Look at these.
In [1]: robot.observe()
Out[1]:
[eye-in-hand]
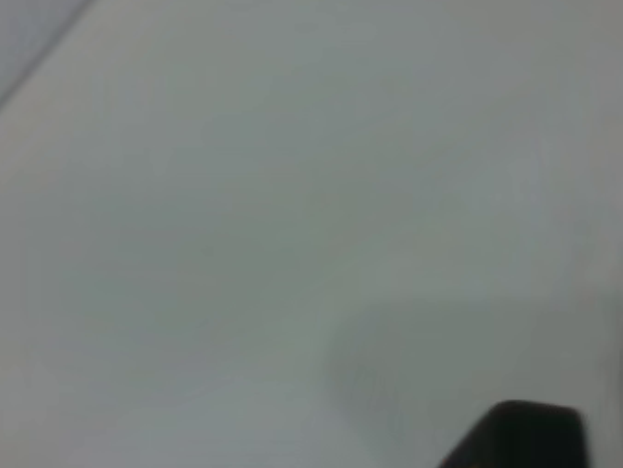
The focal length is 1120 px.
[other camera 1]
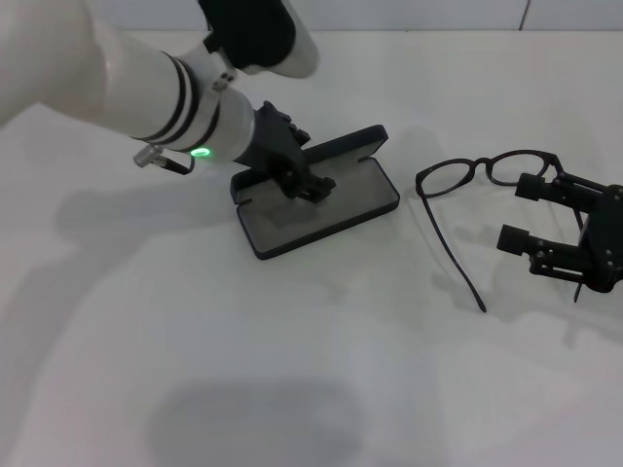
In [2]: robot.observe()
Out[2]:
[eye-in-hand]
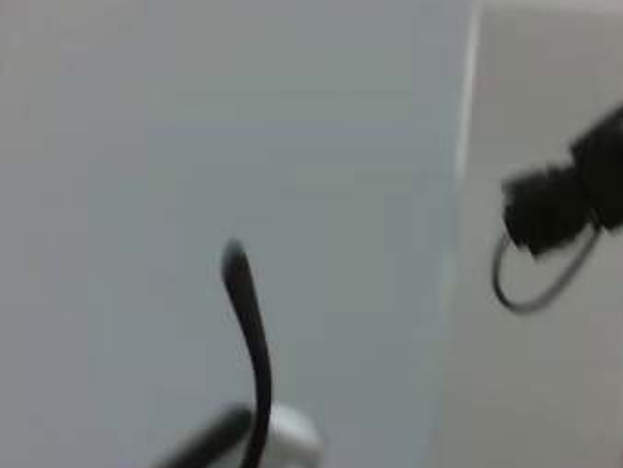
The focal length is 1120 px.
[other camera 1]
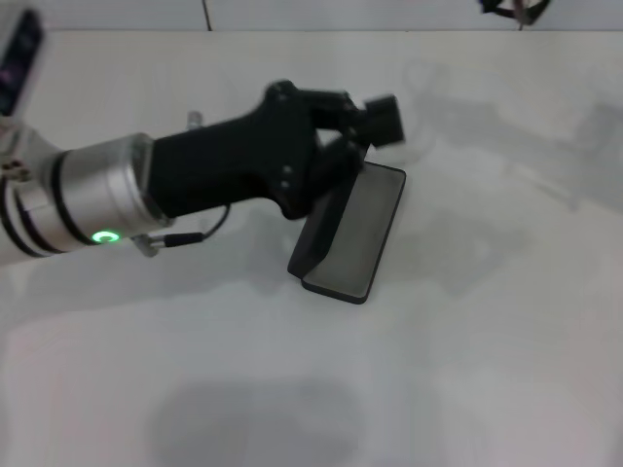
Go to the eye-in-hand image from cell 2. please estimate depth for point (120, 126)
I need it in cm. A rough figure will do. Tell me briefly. Depth: 84 cm.
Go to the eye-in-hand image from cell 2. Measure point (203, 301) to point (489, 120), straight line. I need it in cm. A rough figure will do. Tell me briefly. approx 139 cm
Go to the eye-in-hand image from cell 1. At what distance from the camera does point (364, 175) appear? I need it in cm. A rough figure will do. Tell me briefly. Close to 35 cm.
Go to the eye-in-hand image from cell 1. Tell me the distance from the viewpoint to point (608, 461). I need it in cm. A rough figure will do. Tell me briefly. Approximately 28 cm.
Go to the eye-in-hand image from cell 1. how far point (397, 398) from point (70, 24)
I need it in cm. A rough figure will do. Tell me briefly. Looks like 20 cm.
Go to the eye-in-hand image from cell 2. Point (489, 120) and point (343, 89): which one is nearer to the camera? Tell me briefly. Should be point (343, 89).
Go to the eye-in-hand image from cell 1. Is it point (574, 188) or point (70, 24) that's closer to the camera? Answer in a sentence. Point (574, 188) is the nearer one.
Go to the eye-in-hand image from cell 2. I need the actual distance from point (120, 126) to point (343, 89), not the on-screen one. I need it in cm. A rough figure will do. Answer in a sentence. It's about 17 cm.
